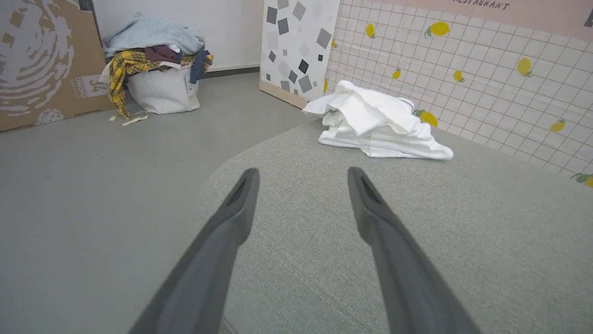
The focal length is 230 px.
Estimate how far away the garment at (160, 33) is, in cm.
105.5
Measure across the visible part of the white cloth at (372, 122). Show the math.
Real size ≈ 24.5 cm
Edges: (306, 104), (434, 139)
Size in pixels = √((434 - 306)² + (139 - 104)²) = 133 px
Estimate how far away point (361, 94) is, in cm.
36.8
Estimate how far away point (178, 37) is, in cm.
106.6
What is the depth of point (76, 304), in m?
0.465
